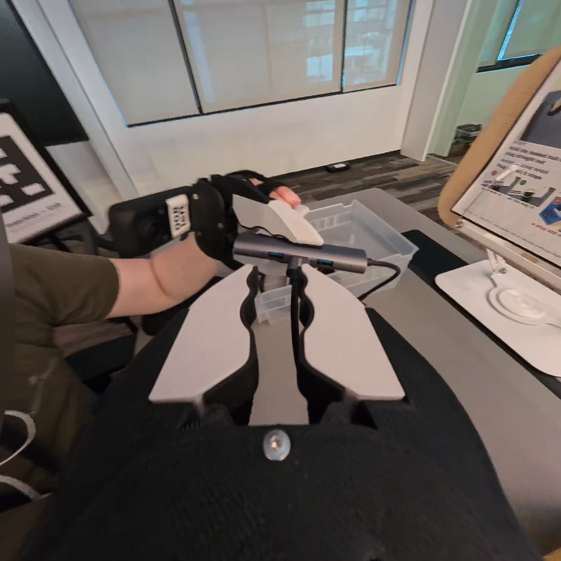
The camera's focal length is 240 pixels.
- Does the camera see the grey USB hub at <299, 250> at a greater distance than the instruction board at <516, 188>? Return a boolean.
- False
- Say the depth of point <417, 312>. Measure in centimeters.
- Approximately 43.1 cm.
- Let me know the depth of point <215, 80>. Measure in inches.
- Approximately 88.0 in.
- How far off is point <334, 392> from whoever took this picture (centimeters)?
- Approximately 6.6 cm.
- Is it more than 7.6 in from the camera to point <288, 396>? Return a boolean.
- True
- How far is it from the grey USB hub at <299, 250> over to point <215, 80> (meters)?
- Approximately 2.840 m.
